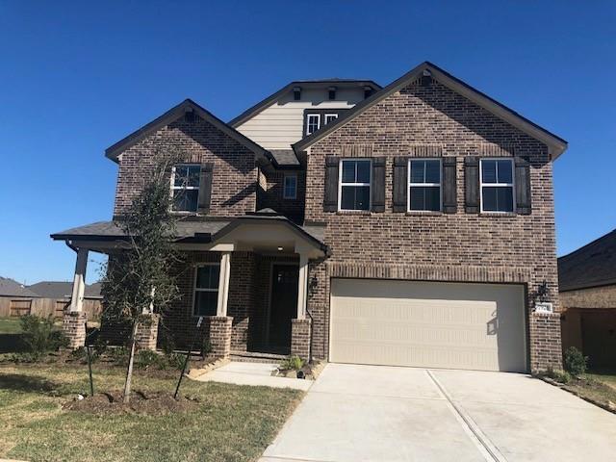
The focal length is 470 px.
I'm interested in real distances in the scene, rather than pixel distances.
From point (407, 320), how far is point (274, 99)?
1068 centimetres

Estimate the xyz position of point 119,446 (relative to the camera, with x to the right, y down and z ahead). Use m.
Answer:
(-2.12, 2.42, 5.33)

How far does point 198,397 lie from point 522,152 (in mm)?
10482

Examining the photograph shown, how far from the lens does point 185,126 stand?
14930 millimetres

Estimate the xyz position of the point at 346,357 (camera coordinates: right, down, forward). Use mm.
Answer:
(1038, 3456, 12930)

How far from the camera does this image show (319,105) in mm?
19031

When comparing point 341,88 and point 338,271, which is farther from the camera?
point 341,88

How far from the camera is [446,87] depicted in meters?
13.7

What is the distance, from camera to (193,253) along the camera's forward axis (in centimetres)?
1387

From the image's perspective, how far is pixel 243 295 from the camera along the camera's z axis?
13383 mm

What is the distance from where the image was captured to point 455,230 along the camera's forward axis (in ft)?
42.3

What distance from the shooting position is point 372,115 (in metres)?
13.9

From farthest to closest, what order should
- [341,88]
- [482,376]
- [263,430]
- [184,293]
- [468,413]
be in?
1. [341,88]
2. [184,293]
3. [482,376]
4. [468,413]
5. [263,430]

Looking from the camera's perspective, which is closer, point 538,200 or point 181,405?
point 181,405

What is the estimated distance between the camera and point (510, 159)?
1307 centimetres

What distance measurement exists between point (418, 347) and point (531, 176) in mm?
5571

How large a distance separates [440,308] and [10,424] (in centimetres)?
999

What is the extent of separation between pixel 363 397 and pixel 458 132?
27.1 ft

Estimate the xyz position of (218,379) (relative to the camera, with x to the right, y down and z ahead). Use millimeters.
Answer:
(-1807, 3018, 9609)

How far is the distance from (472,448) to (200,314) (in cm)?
941

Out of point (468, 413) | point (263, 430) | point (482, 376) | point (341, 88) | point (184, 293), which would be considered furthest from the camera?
point (341, 88)

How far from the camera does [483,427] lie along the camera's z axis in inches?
267

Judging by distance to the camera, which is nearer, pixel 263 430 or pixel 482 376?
pixel 263 430
